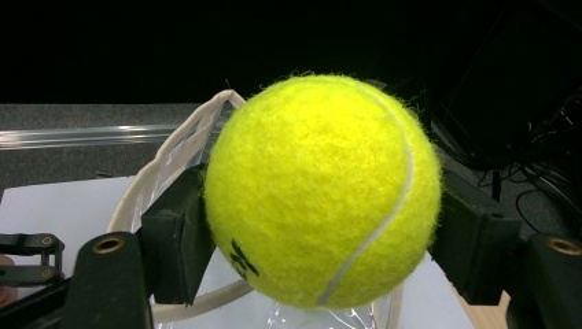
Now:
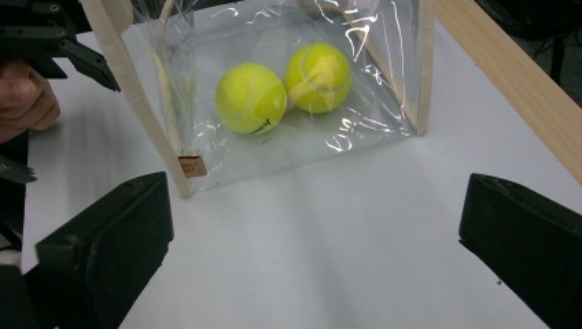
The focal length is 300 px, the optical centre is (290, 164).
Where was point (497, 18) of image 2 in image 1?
[448, 146]
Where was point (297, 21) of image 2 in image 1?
hidden
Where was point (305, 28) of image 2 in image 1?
hidden
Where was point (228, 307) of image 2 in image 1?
out of view
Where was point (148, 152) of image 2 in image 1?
out of view
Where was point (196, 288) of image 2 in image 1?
out of view
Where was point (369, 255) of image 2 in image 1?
out of view
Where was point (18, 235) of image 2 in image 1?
out of view
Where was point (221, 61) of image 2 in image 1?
hidden
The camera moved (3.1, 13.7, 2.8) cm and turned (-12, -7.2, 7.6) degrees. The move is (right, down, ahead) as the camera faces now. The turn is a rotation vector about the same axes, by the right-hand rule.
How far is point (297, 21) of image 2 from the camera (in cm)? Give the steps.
In image 1: hidden, so can't triangulate
Estimated depth ~ 38.0 cm
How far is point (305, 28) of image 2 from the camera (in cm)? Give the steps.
In image 1: hidden, so can't triangulate
Estimated depth ~ 37.4 cm
